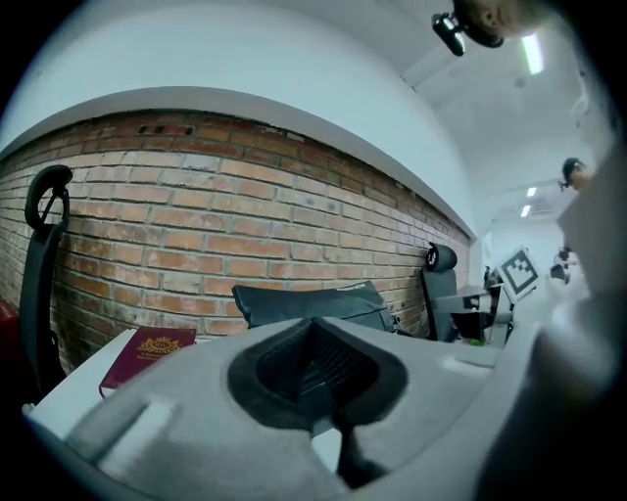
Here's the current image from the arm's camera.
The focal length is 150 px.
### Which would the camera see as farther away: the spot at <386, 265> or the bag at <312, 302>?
The spot at <386, 265>.

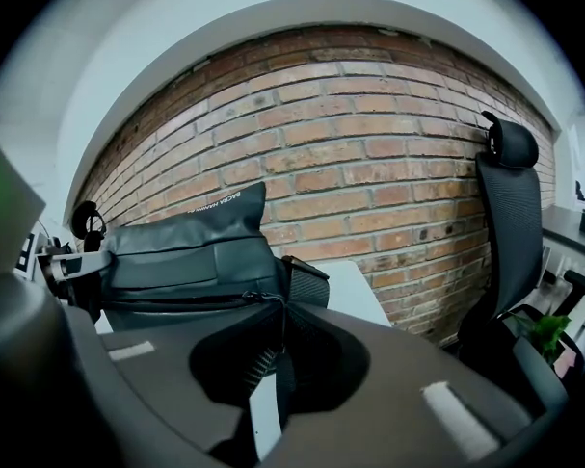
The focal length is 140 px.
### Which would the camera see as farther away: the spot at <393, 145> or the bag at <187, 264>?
The spot at <393, 145>.

